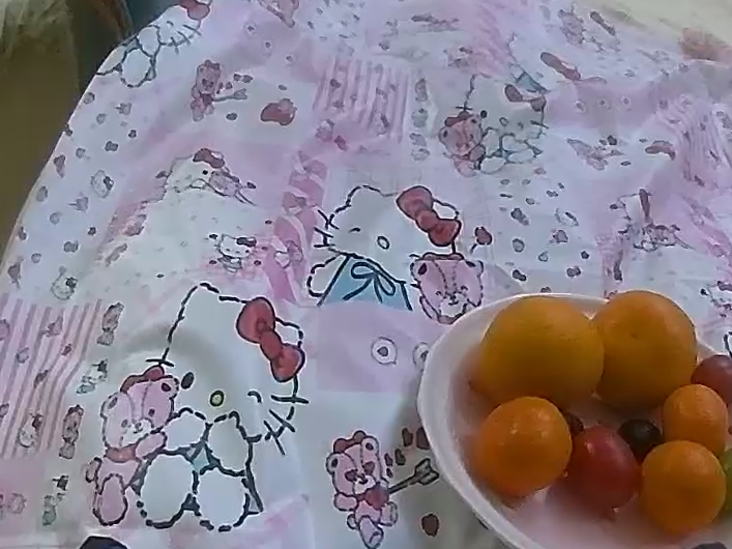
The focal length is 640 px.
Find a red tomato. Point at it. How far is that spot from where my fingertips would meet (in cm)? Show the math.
Where the fingertips would meet: pixel (401, 529), depth ≈ 13.1 cm
Red tomato: pixel (604, 472), depth ≈ 27.4 cm
Ahead = object depth − fingertip depth = 27.4 − 13.1 = 14.3 cm
Right of the fingertips ≈ 9.1 cm
Down from the fingertips ≈ 1.4 cm
Total distance = √(ahead² + right² + down²) = √(14.3² + 9.1² + 1.4²) = 17.0 cm
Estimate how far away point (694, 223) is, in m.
0.464
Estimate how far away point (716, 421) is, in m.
0.285
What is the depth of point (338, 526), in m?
0.258
